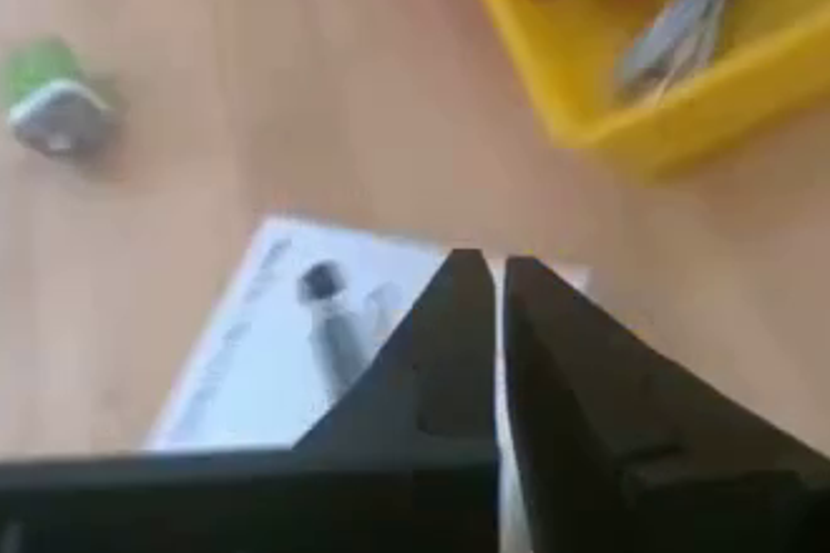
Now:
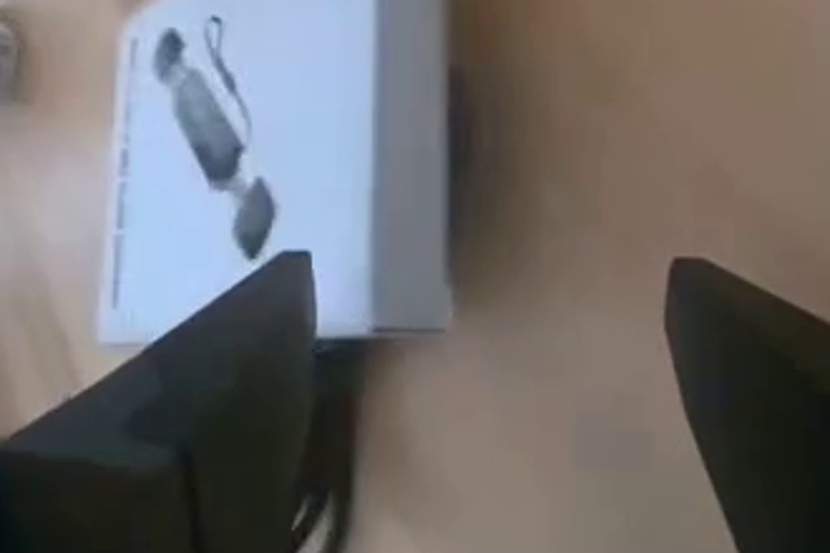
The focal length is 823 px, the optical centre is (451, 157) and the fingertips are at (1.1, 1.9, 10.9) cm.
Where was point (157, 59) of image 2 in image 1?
[303, 281]
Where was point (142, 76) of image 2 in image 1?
[279, 281]
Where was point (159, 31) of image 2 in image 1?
[315, 259]
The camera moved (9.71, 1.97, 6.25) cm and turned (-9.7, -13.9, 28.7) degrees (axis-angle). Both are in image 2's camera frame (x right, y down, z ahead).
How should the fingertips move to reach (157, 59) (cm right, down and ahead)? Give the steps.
In image 1: (303, 281)
Lens distortion: small
Corrected for the turn = (303, 281) rotated by (9.7, 13.9, -28.7) degrees = (539, 151)
Shift in x = 539 - 157 = 382 px
Pixels from centre = 539 - 451 = 88 px
Depth = (focal length · move right - pixels from centre · move ahead) / shift = (823 · 9.71 - 88 · 6.25) / 382 = (7991.33 - 550) / 382 = 7441.33 / 382 = 19.5 cm
Right of the camera = (x - centre x) · depth / focal length = (157 - 451) · 19.5 / 823 = -7.0 cm
Down from the camera = (y - centre y) · depth / focal length = (59 - 157) · 19.5 / 823 = -2.3 cm
From the fingertips = (right, down, depth) - fingertips = (-7.0, -2.3, 19.5) - (1.1, 1.9, 10.9) = (-8.1, -4.2, 8.6) cm
Would the fingertips close on that exact spot? no
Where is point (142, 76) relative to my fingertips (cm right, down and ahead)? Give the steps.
In image 1: (279, 281)
Lens distortion: small
Corrected for the turn = (279, 281) rotated by (9.7, 13.9, -28.7) degrees = (519, 162)
Shift in x = 519 - 142 = 377 px
Pixels from centre = 519 - 451 = 68 px
Depth = (focal length · move right - pixels from centre · move ahead) / shift = (823 · 9.71 - 68 · 6.25) / 377 = (7991.33 - 425) / 377 = 7566.33 / 377 = 20.1 cm
Right of the camera = (x - centre x) · depth / focal length = (142 - 451) · 20.1 / 823 = -7.5 cm
Down from the camera = (y - centre y) · depth / focal length = (76 - 157) · 20.1 / 823 = -2.0 cm
From the fingertips = (right, down, depth) - fingertips = (-7.5, -2.0, 20.1) - (1.1, 1.9, 10.9) = (-8.6, -3.9, 9.2) cm
Would the fingertips close on that exact spot? no
